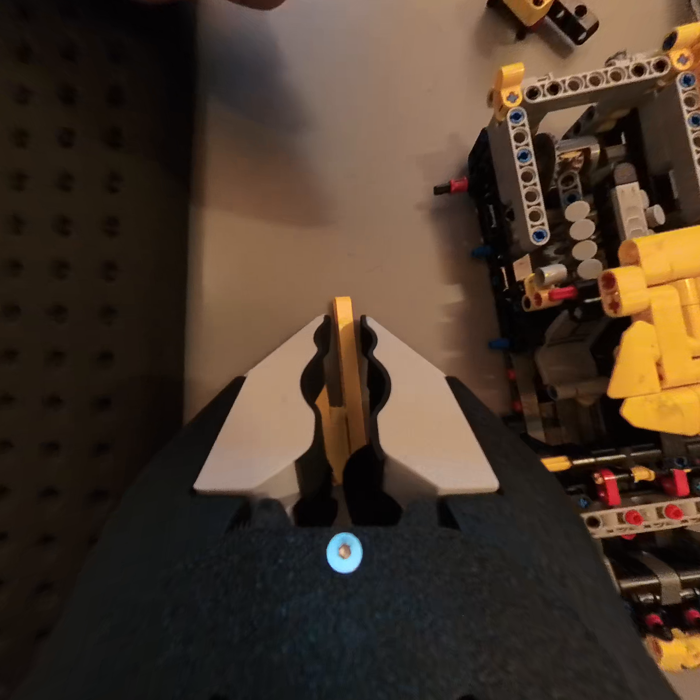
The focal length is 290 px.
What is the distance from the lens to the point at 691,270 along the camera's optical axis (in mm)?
89

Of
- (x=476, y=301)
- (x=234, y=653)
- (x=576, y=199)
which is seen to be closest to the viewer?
(x=234, y=653)

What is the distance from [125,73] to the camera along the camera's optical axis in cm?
14.3

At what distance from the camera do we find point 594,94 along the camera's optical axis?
0.12 metres

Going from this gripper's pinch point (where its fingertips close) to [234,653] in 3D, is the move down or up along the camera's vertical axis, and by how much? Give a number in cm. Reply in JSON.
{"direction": "down", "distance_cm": 5.6}

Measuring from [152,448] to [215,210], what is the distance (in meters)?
0.13

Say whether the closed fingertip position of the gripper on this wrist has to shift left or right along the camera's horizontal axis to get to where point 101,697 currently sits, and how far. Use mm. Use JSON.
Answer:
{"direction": "left", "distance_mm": 30}

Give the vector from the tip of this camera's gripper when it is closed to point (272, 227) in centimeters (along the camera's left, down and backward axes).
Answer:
(4.1, -5.2, -0.8)

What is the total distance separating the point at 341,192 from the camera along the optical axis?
16.0 cm

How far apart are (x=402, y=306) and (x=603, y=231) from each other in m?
0.09

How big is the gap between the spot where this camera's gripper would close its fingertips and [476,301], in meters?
0.07

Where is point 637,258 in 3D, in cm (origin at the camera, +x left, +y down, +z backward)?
(-9.0, -2.9, -9.2)

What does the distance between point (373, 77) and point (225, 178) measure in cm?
9.8

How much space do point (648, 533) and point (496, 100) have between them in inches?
8.12

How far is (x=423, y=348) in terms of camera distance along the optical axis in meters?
0.16

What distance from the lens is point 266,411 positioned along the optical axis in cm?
8.3

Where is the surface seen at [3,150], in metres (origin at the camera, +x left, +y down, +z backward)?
(0.168, -0.097, -0.142)

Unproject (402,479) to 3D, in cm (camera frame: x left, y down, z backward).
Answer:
(-1.2, 3.0, -6.8)

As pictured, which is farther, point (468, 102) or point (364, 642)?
point (468, 102)

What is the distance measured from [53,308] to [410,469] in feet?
0.58

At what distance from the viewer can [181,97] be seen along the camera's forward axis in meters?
0.15

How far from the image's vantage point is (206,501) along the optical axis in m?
0.06

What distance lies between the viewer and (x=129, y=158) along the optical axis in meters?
0.14

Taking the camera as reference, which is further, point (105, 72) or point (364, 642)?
point (105, 72)

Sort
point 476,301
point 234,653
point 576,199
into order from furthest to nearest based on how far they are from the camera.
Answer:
point 476,301, point 576,199, point 234,653

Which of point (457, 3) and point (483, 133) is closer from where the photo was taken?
point (483, 133)

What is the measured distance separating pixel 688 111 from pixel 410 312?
0.13 metres
